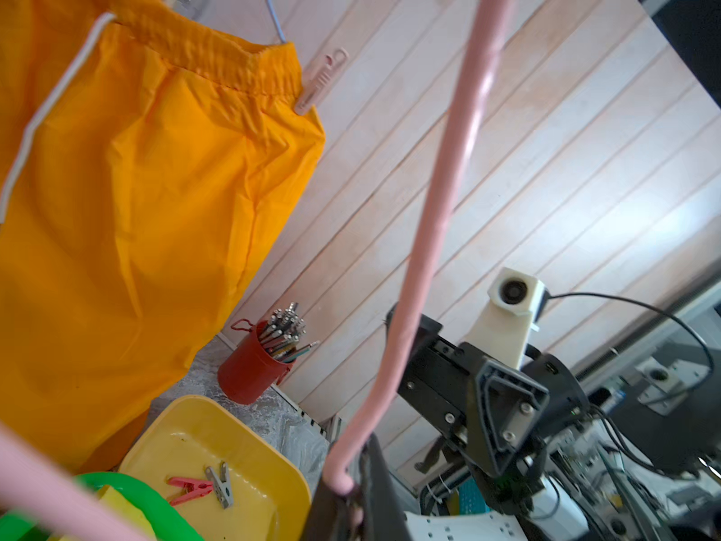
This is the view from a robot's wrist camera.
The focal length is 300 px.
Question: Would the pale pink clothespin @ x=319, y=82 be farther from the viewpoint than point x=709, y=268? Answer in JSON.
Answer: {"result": false}

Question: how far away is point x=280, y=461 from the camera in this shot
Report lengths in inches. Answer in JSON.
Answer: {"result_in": 17.4}

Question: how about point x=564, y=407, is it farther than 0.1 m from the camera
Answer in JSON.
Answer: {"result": true}

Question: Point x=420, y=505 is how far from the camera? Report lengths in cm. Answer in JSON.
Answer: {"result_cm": 70.5}

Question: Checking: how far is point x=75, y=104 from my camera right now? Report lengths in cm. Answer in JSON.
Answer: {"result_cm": 25.5}

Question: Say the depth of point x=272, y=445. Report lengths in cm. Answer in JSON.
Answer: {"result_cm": 52.8}

